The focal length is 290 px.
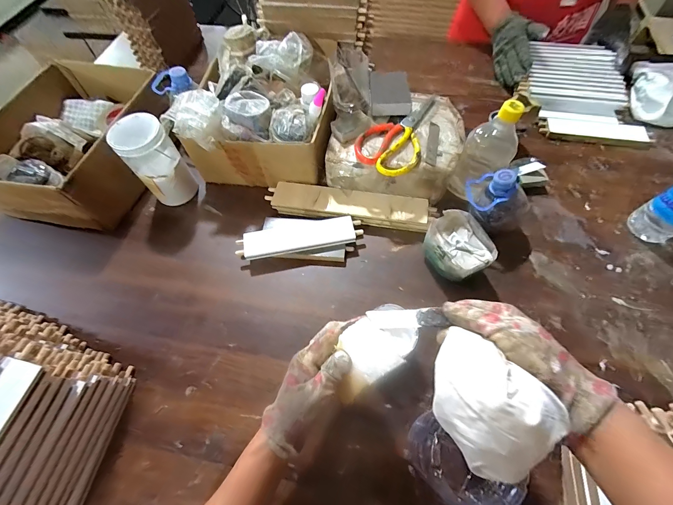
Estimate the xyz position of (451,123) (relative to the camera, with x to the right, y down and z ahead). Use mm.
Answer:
(203, -229, 523)

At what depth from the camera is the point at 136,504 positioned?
0.369m

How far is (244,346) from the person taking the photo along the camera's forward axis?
457mm

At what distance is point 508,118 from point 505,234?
19.7cm

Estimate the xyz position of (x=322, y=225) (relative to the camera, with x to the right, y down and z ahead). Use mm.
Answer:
(-25, -49, 534)

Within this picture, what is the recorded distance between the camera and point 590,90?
651mm

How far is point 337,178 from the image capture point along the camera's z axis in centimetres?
54.0

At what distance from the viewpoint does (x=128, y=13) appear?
2.118ft

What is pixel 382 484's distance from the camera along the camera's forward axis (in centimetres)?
37.6

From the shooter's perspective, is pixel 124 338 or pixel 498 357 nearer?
pixel 498 357

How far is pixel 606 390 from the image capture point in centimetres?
22.8

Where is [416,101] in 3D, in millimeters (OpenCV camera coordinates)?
(151, -284, 555)

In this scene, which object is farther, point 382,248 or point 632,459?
point 382,248

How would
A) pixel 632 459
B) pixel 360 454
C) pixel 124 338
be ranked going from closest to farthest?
pixel 632 459, pixel 360 454, pixel 124 338

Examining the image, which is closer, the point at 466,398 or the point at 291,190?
the point at 466,398

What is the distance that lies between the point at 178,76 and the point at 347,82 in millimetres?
328

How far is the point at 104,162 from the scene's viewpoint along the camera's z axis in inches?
20.19

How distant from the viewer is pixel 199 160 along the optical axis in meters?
0.524

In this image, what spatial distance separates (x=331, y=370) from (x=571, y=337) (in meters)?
0.400

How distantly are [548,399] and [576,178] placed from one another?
54.7 centimetres

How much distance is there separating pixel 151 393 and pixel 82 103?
636 millimetres

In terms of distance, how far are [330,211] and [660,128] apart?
2.400 ft

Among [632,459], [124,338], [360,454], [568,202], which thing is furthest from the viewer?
[568,202]
